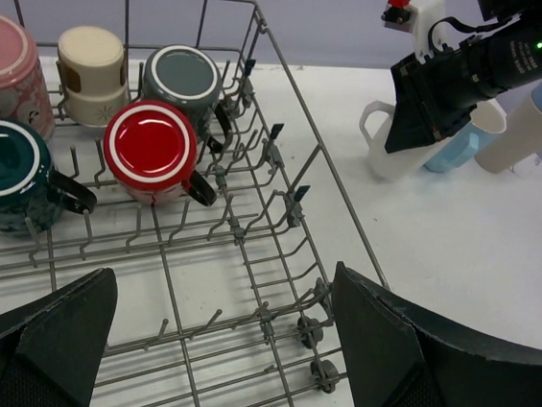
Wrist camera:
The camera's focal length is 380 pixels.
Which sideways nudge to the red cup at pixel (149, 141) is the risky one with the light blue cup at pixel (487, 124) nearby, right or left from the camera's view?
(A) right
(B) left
A
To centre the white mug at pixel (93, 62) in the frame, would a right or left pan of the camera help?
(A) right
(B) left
B
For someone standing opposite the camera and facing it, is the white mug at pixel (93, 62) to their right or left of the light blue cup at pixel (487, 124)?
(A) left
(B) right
B
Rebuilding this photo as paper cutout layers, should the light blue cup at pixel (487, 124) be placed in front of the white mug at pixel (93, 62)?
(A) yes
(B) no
B
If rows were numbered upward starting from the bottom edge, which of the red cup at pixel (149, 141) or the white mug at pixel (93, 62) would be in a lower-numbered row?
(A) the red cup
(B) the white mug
A
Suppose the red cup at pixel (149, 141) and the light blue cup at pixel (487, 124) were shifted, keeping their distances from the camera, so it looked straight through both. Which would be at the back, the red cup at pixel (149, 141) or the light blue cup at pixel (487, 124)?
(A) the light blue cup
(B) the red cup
A
